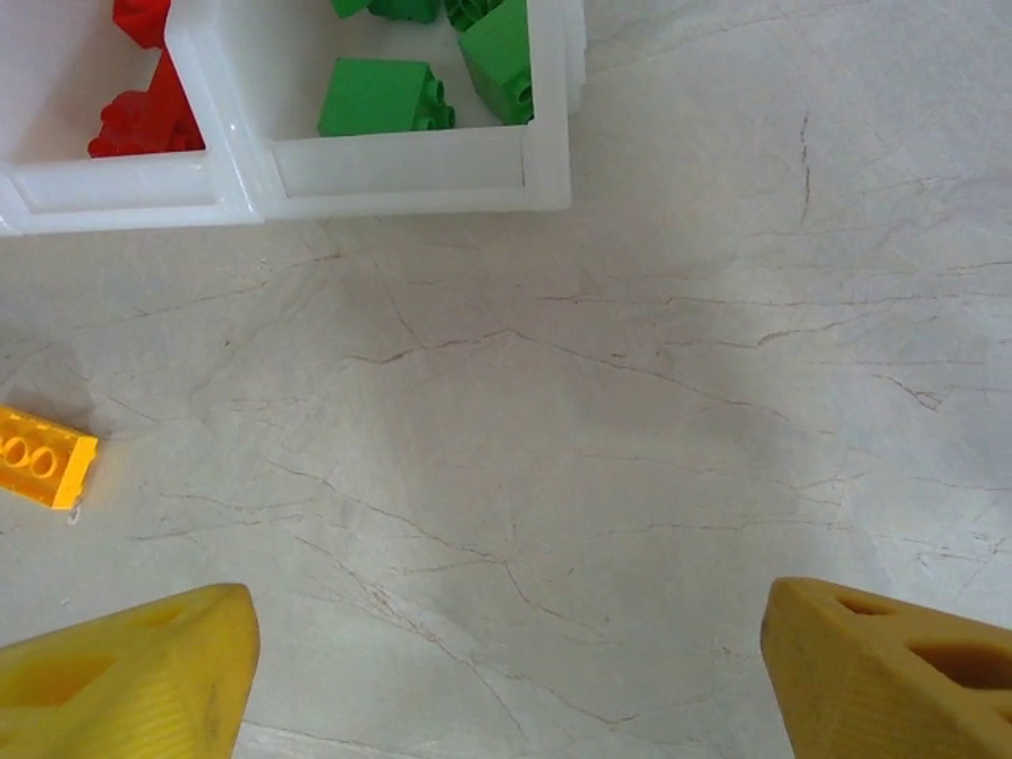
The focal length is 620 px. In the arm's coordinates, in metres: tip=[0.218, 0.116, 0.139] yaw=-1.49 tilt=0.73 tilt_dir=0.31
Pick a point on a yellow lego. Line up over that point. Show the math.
Yellow lego: at (48, 457)
Going straight down, the gripper lands at: (582, 571)
Error right in the picture ≈ -0.223 m
Error up in the picture ≈ 0.045 m
Picture right, in the arm's axes = (cos(yaw), sin(yaw)) = (cos(-1.49), sin(-1.49)) = (0.081, -0.997)
Picture up, in the arm's axes = (-sin(yaw), cos(yaw)) = (0.997, 0.081)
Move = error right × picture right + error up × picture up = -0.223 × (0.081, -0.997) + 0.045 × (0.997, 0.081) = (0.027, 0.226) m
New position = tip + move = (0.218, 0.116) + (0.027, 0.226) = (0.245, 0.342) m
Distance to move = √(0.027² + 0.226²) = 0.228 m
Already lined up (within 0.02 m)? 0.228 ≥ 0.02, so no
